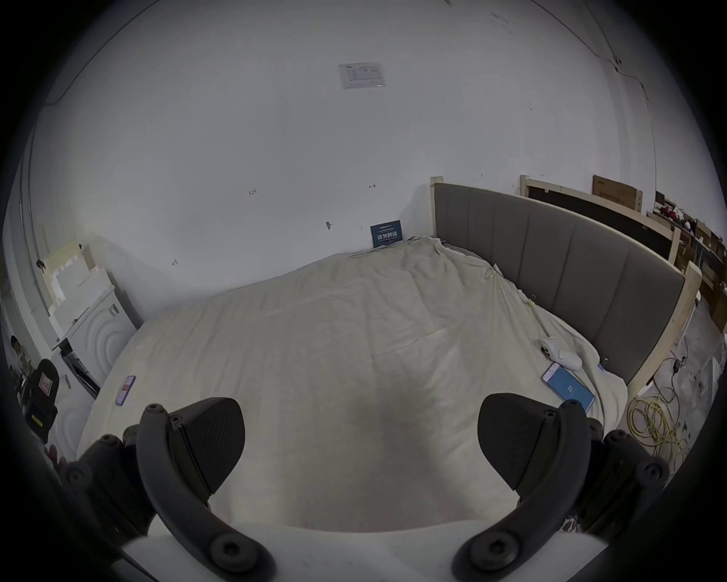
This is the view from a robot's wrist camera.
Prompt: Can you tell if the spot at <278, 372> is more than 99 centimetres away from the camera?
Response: No.

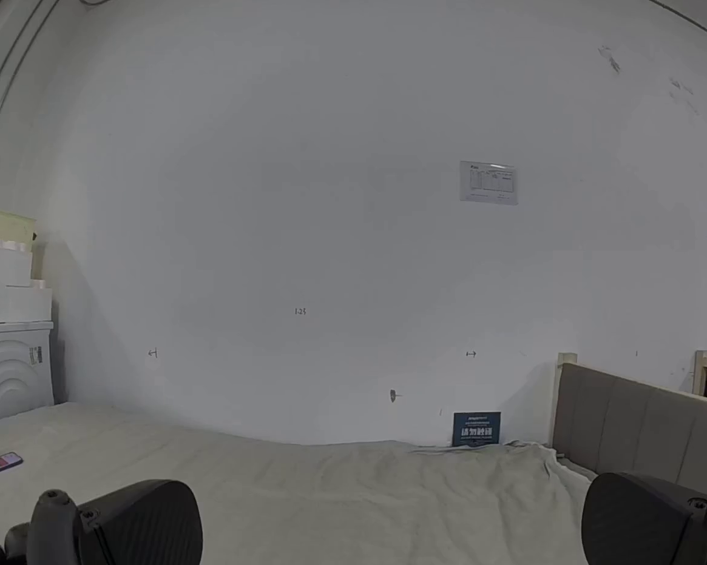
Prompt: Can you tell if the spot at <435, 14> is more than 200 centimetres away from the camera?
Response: No.

